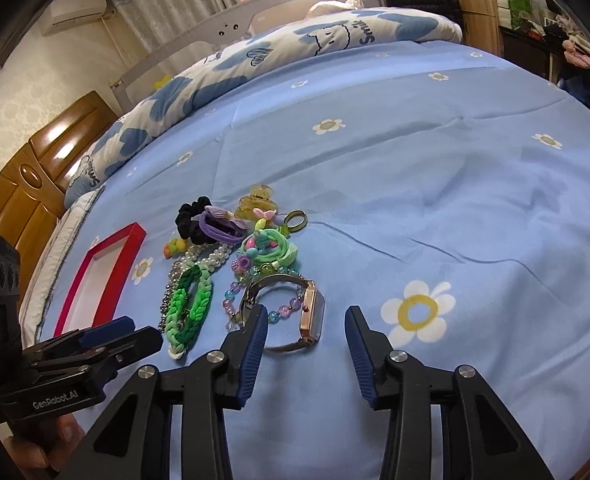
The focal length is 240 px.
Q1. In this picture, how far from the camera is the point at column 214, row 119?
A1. roughly 58.9 centimetres

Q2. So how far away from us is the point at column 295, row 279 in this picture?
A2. roughly 17.0 centimetres

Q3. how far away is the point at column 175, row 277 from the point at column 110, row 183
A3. roughly 81.8 centimetres

